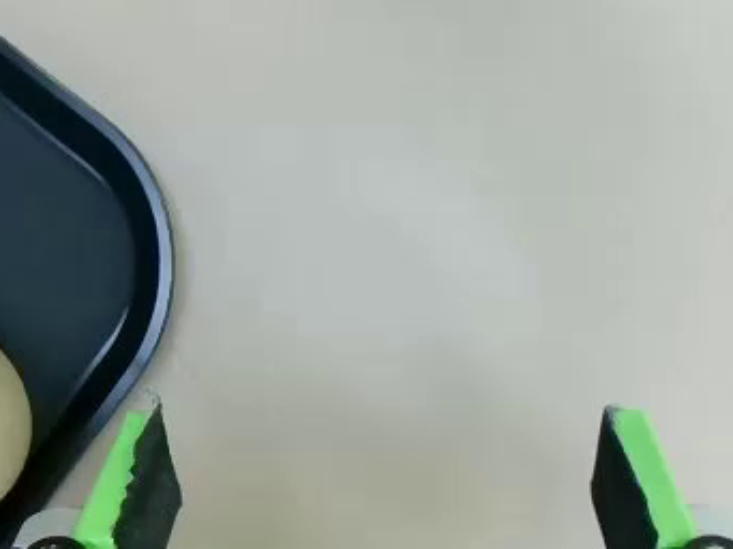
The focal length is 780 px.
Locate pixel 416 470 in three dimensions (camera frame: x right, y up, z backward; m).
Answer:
(0.017, -0.065, -0.252)

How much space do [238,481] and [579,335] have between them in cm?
12.5

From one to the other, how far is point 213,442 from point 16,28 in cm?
15.8

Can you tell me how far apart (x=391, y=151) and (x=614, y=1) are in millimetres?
109

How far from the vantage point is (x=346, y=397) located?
0.251m

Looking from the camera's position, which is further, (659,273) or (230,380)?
(659,273)

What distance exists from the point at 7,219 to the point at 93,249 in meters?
0.032

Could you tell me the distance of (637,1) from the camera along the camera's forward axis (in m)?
0.278

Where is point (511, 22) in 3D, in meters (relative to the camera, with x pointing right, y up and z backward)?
(0.053, 0.091, -0.269)

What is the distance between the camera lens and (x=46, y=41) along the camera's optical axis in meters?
0.247

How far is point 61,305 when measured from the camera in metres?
0.239

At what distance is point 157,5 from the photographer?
0.830ft

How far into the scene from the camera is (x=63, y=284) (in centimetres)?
23.9

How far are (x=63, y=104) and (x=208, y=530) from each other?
14.5 cm

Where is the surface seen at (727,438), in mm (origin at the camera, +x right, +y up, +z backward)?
(135, -63, -267)

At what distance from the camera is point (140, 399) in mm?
242

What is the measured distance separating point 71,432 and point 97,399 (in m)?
0.014

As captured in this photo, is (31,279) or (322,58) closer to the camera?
(31,279)

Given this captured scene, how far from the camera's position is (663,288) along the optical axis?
0.269 metres

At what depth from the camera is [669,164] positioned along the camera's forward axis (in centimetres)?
27.3

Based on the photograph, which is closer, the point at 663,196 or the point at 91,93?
the point at 91,93
